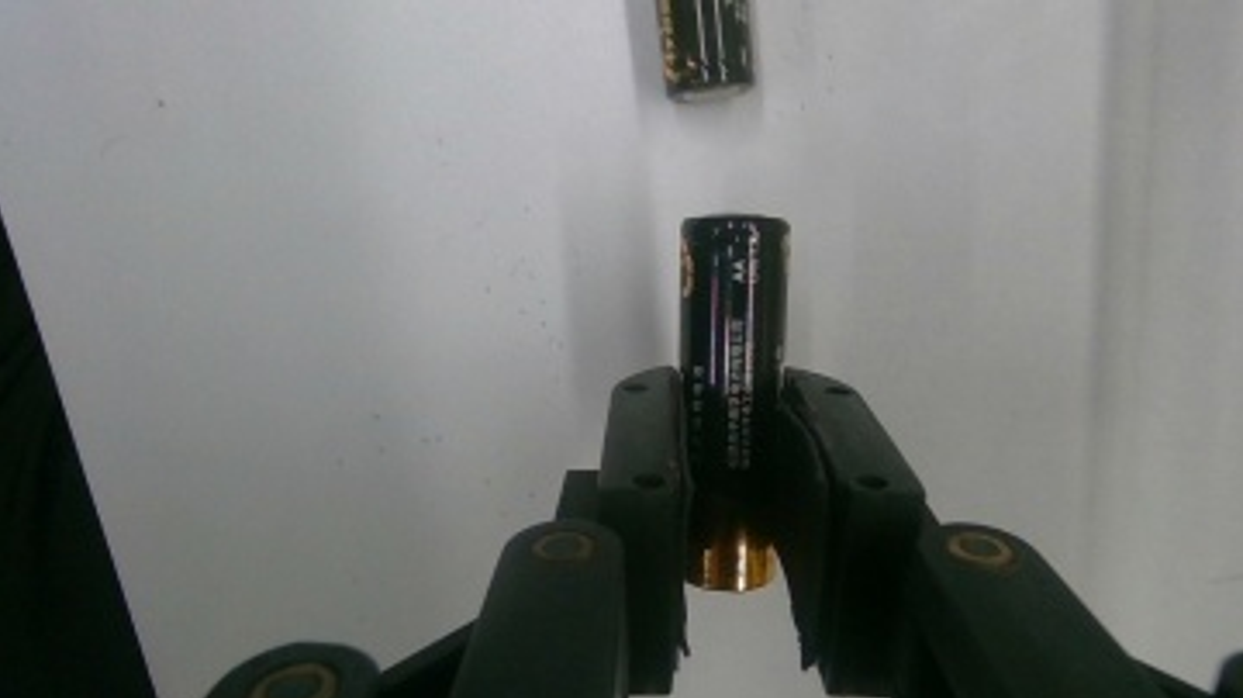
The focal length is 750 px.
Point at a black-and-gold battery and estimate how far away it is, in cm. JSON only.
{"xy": [733, 247], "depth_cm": 9.0}
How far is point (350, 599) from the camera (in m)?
0.14
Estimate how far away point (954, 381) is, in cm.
14.0
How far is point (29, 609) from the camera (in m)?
0.21
